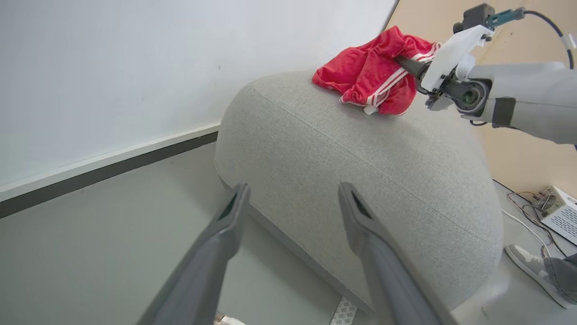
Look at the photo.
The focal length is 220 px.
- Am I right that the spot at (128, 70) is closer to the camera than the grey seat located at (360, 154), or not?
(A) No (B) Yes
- A
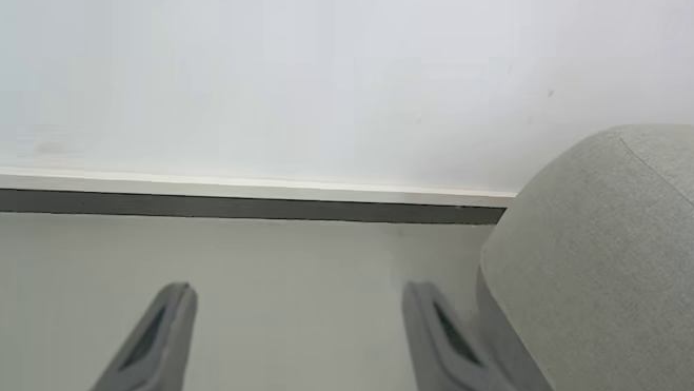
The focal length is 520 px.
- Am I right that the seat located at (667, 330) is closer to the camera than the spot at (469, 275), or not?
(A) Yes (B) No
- A
